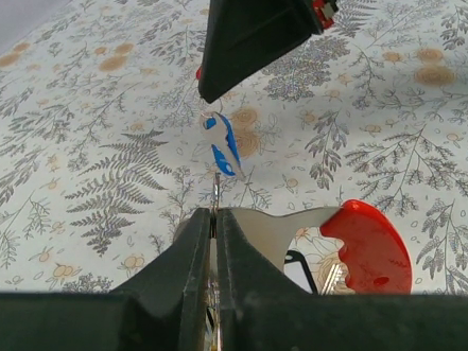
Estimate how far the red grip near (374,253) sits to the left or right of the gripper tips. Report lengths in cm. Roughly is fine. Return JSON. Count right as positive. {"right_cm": 6}
